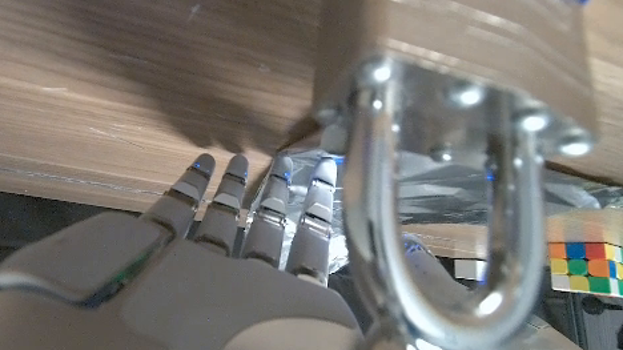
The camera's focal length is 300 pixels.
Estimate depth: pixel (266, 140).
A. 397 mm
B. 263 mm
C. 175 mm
C. 175 mm
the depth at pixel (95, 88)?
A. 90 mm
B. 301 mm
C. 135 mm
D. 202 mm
C. 135 mm
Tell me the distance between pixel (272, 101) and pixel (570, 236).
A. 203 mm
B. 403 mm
B. 403 mm
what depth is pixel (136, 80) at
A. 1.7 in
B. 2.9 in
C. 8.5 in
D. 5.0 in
D. 5.0 in
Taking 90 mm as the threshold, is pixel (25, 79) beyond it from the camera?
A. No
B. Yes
B. Yes
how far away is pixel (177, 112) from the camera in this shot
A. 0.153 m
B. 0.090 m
A. 0.153 m
